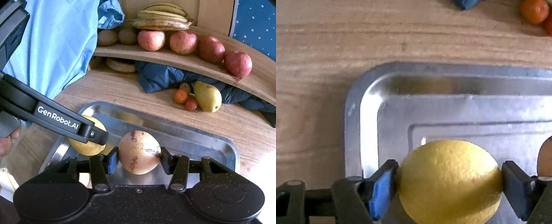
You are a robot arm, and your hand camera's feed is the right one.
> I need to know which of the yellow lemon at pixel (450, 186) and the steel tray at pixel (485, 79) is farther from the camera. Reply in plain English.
Of the yellow lemon at pixel (450, 186) and the steel tray at pixel (485, 79), the camera is farther from the steel tray.
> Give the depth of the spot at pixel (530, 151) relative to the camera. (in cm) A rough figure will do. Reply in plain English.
Along the camera's viewing axis, the spot at pixel (530, 151) is 21 cm out.
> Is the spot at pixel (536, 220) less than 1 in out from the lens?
No
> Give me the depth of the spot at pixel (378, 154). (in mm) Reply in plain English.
In camera coordinates, the spot at pixel (378, 154) has a depth of 191 mm.
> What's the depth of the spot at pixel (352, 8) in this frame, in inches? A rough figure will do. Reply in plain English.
From the viewpoint of this photo, the spot at pixel (352, 8) is 9 in away.
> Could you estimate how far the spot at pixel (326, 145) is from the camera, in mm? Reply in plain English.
From where the picture was taken, the spot at pixel (326, 145) is about 188 mm away.
